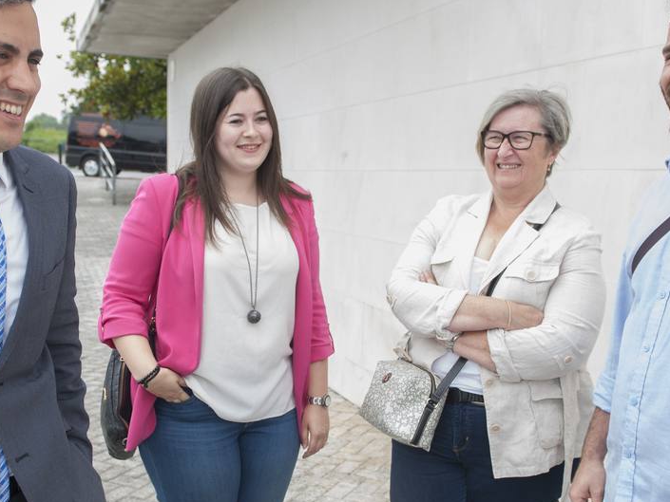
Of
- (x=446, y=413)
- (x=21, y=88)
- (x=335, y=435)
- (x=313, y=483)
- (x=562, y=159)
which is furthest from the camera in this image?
(x=335, y=435)

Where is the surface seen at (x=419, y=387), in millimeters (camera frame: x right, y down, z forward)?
(255, 416, 2573)

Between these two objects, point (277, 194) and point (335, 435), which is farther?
point (335, 435)

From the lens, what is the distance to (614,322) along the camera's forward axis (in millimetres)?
2299

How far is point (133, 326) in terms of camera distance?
105 inches

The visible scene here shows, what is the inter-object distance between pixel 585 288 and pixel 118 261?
1438mm

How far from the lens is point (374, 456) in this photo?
5642 mm

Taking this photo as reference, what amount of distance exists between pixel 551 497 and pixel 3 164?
1.88 meters

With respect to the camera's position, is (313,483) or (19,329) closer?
(19,329)

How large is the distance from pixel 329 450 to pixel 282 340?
318 centimetres

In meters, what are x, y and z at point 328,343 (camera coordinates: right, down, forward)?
(-0.02, 0.32, 2.96)

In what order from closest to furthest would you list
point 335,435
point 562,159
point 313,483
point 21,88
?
point 21,88
point 562,159
point 313,483
point 335,435

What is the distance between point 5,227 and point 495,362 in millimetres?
1406

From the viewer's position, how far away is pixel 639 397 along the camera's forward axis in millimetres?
1939

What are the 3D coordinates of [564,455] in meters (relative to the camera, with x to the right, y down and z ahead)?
(0.69, 0.62, 2.58)

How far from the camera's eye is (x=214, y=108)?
2.72 m

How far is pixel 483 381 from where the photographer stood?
8.32ft

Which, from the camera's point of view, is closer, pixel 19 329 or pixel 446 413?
pixel 19 329

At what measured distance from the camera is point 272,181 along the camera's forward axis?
9.41ft

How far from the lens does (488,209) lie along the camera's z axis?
2.79m

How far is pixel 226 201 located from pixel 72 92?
23.2 m

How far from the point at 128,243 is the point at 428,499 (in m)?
1.24

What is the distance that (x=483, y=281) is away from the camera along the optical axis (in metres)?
2.63
